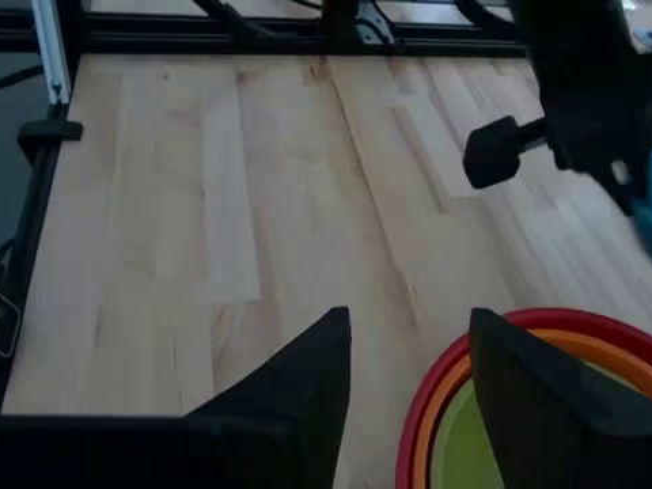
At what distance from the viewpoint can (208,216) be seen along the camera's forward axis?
0.462 metres

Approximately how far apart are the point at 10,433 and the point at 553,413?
6.4 centimetres

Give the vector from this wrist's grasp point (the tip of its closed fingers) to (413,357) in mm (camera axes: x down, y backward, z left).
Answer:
(82, -278, -58)

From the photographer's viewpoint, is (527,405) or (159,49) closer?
(527,405)

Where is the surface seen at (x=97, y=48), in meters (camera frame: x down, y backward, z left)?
(-0.258, -0.607, 0.299)

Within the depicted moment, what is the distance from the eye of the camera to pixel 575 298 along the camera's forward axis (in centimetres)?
43.6

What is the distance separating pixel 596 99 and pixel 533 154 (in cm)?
36.7

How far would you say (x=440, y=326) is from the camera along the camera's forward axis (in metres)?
0.405

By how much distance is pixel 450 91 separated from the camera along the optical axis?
2.101 ft

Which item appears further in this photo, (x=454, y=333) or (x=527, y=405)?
(x=454, y=333)

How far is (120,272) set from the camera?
415mm

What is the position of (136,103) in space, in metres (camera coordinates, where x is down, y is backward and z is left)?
(-0.171, -0.558, 0.229)

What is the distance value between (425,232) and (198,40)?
41.7 cm

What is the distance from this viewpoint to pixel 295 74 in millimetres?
627

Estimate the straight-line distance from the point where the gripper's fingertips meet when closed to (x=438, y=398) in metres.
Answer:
0.197

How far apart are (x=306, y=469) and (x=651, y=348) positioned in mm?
338

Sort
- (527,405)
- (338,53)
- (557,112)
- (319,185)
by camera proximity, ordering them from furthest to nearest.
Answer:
(338,53) → (319,185) → (557,112) → (527,405)

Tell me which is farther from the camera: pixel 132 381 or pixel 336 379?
pixel 132 381

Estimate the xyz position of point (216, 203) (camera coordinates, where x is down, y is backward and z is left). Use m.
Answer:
(-0.043, -0.474, 0.113)

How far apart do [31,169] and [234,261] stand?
0.239m

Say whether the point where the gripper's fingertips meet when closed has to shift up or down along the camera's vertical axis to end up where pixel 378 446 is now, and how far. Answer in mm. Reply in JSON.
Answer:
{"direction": "down", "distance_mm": 138}

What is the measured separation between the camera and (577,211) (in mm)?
513

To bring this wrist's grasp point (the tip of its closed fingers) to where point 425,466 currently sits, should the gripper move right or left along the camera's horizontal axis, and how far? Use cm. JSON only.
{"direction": "right", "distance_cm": 4.0}

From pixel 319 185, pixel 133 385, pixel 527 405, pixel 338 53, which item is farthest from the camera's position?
pixel 338 53

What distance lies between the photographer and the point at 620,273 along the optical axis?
1.511ft

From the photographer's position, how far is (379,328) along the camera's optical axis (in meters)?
0.401

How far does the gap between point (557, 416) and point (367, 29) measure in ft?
2.331
